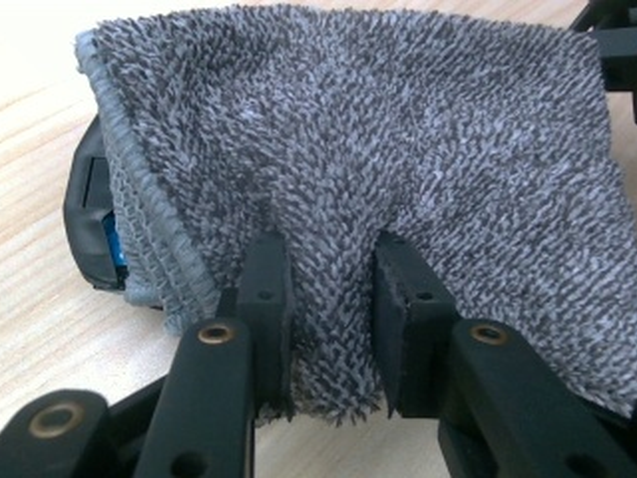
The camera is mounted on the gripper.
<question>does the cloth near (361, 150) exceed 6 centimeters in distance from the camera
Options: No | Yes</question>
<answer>Yes</answer>
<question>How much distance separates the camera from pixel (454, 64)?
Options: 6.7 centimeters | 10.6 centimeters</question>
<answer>10.6 centimeters</answer>
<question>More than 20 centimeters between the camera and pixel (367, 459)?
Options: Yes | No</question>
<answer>No</answer>
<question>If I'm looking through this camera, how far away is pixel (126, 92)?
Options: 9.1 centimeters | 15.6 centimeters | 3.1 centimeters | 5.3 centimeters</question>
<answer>9.1 centimeters</answer>
